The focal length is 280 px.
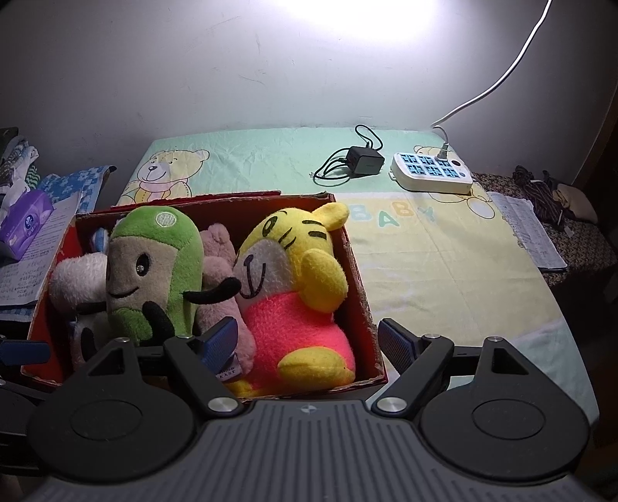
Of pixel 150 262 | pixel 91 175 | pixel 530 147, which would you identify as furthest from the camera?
pixel 530 147

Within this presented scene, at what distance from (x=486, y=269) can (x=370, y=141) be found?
0.397 meters

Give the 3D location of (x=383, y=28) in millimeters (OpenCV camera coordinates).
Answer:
(164, -498, 489)

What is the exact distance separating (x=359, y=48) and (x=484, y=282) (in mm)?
547

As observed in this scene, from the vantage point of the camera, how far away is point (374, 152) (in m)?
0.526

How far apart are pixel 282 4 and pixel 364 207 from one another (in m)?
0.460

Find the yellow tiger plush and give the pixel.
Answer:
(294,286)

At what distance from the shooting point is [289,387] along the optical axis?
0.527 ft

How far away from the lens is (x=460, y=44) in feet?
1.686

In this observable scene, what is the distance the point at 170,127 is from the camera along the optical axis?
600 millimetres

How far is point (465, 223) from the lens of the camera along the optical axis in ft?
1.569

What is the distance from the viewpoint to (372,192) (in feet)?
1.671

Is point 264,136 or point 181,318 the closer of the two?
point 181,318

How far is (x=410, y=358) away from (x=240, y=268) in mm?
174

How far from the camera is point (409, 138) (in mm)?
675

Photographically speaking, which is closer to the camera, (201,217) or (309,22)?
(201,217)

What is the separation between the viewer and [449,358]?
0.081 m

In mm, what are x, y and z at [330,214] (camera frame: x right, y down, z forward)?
(17, -30, 242)
